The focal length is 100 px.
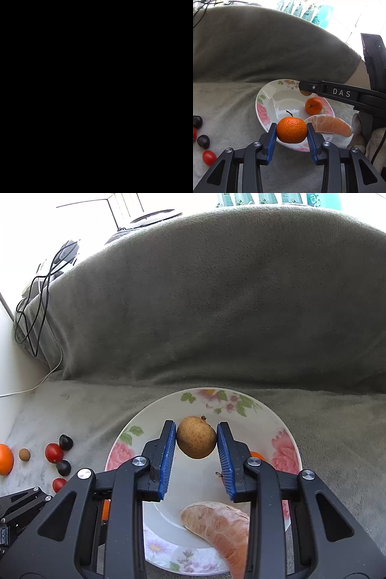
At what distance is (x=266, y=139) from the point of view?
0.083 m

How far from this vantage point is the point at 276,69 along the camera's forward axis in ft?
0.885

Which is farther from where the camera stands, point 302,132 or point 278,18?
point 278,18

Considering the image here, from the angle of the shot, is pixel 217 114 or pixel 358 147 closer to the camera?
pixel 358 147

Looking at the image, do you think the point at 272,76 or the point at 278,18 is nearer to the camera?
the point at 278,18

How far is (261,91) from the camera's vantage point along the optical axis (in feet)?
0.625

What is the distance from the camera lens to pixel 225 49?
17.7 centimetres

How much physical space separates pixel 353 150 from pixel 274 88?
0.194 metres

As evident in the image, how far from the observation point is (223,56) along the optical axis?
0.616 ft

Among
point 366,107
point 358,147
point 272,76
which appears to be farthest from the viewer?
point 272,76

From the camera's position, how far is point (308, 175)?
12.4 cm

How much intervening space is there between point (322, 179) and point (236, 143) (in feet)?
0.538

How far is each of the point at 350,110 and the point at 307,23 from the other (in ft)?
1.058

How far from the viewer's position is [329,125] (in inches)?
6.93

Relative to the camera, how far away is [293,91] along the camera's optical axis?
0.248 meters

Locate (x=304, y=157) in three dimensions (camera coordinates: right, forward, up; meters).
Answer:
(0.027, 0.150, -0.110)

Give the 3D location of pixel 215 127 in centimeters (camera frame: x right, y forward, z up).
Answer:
(-13.2, 13.0, -5.3)

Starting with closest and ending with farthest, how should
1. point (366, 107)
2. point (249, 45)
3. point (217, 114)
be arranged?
point (366, 107) < point (217, 114) < point (249, 45)

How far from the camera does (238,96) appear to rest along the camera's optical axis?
19.4cm

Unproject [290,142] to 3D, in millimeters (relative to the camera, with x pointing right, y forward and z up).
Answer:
(1, 100, -52)

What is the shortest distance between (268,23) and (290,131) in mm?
223

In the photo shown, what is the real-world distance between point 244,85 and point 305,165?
22.0 cm

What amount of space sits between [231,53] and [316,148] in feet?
0.835
